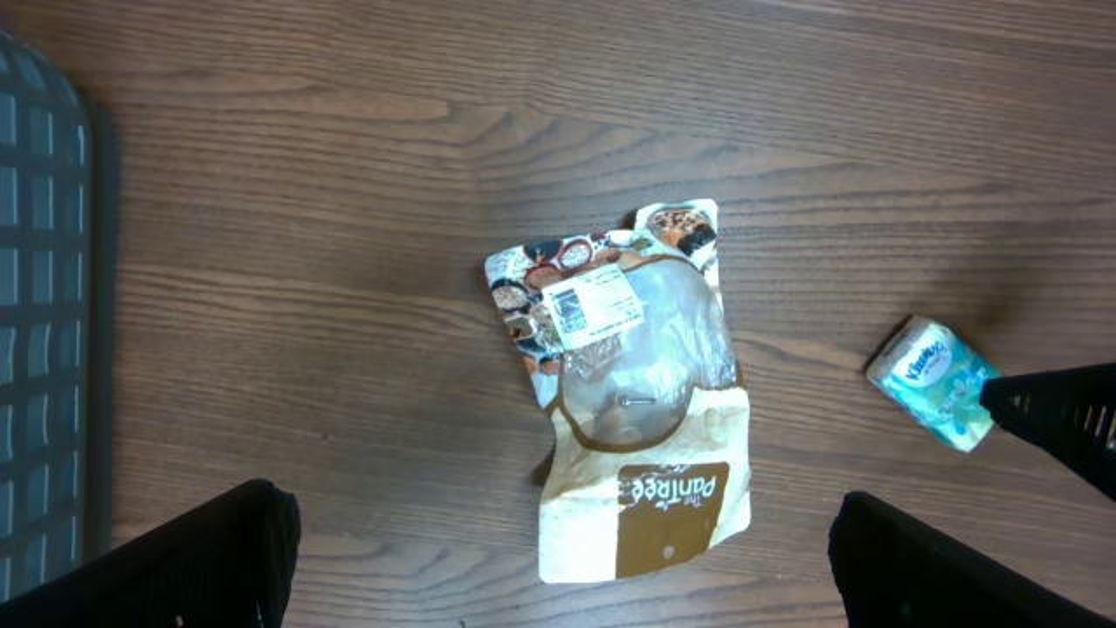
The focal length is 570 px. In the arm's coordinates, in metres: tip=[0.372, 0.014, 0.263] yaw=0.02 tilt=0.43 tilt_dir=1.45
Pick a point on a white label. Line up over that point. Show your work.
White label: at (595, 306)
Going straight down, the gripper lands at: (532, 359)
Offset right in the image ≈ 0.035 m
Offset up in the image ≈ 0.031 m
Image right, in the arm's axes = (cos(yaw), sin(yaw)) = (cos(0.02), sin(0.02)) = (1.000, 0.020)
Image up, in the arm's axes = (-sin(yaw), cos(yaw)) = (-0.020, 1.000)
Move = offset right × image right + offset up × image up = 0.035 × (1.000, 0.020) + 0.031 × (-0.020, 1.000) = (0.034, 0.032) m
Goal = tip + move = (0.372, 0.014) + (0.034, 0.032) = (0.406, 0.046) m
Length of the move = √(0.034² + 0.032²) = 0.047 m
Lined up to begin with (within 0.02 m)? 0.047 ≥ 0.02, so no
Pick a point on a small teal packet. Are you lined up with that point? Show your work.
Small teal packet: at (928, 368)
Going straight down, the gripper lands at: (532, 359)
Offset right in the image ≈ 0.244 m
Offset up in the image ≈ -0.005 m
Image right, in the arm's axes = (cos(yaw), sin(yaw)) = (cos(0.02), sin(0.02)) = (1.000, 0.020)
Image up, in the arm's axes = (-sin(yaw), cos(yaw)) = (-0.020, 1.000)
Move = offset right × image right + offset up × image up = 0.244 × (1.000, 0.020) + (-0.005) × (-0.020, 1.000) = (0.244, 0.000) m
Goal = tip + move = (0.372, 0.014) + (0.244, 0.000) = (0.616, 0.014) m
Length of the move = √(0.244² + 0.000²) = 0.244 m
Lined up (within 0.02 m)? 0.244 ≥ 0.02, so no
